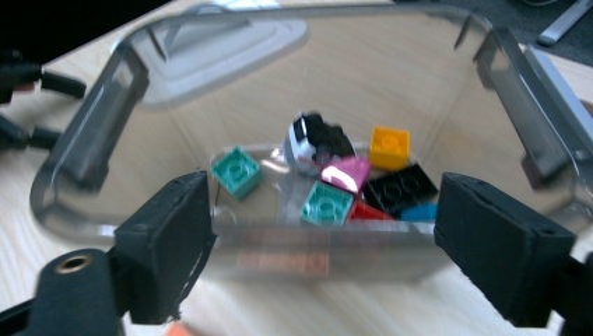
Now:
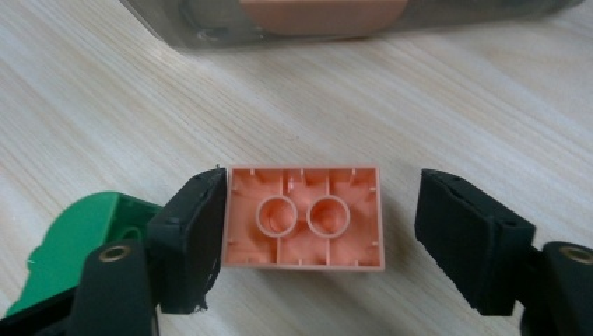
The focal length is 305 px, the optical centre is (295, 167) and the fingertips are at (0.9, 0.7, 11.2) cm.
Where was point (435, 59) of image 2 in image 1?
[352, 303]
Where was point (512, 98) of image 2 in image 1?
out of view
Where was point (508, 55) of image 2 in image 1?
[392, 303]
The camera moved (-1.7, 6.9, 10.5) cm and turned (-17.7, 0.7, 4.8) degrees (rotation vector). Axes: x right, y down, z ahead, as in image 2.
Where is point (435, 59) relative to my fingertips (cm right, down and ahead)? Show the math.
Match in image 1: (352, 303)
Lens distortion: small
Without the rotation = (352, 303) rotated by (17.7, -0.7, -4.8) degrees = (350, 196)
Shift in y = 196 - 59 = 137 px
Pixels from centre = 196 - 167 = 29 px
Depth = (focal length · move down - pixels from centre · move ahead) / shift = (305 · 6.9 - 29 · 10.5) / 137 = (2104.5 - 304.5) / 137 = 1800 / 137 = 13.1 cm
Right of the camera = (x - centre x) · depth / focal length = (435 - 295) · 13.1 / 305 = 6.0 cm
Down from the camera = (y - centre y) · depth / focal length = (59 - 167) · 13.1 / 305 = -4.6 cm
Offset = (right, down, depth) - fingertips = (6.0, -4.6, 13.1) - (0.9, 0.7, 11.2) = (5.1, -5.3, 1.9) cm
Between the fingers? no
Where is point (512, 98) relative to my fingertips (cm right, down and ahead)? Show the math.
Match in image 1: out of view, so can't triangulate
Depth by eye ≈ 12.3 cm
Right of the camera = (x - centre x) · depth / focal length = (512 - 295) · 12.3 / 305 = 8.8 cm
Down from the camera = (y - centre y) · depth / focal length = (98 - 167) · 12.3 / 305 = -2.8 cm
Offset = (right, down, depth) - fingertips = (8.8, -2.8, 12.3) - (0.9, 0.7, 11.2) = (7.9, -3.5, 1.1) cm
Between the fingers? no
